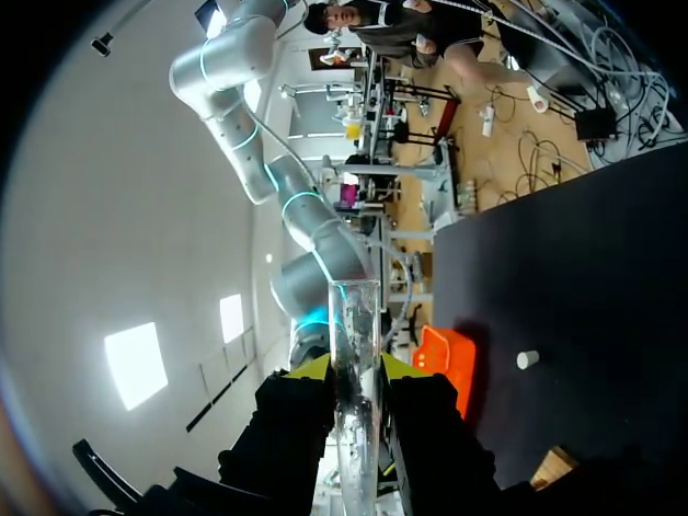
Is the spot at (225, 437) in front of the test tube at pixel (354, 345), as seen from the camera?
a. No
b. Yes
a. No
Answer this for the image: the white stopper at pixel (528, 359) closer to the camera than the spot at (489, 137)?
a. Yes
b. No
a. Yes
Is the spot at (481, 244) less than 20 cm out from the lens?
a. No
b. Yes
a. No
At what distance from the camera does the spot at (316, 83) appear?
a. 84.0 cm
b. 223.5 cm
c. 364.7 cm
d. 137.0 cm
c. 364.7 cm
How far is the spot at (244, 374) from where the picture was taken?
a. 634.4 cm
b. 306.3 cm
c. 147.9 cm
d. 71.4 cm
b. 306.3 cm
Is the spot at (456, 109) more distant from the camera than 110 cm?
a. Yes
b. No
a. Yes
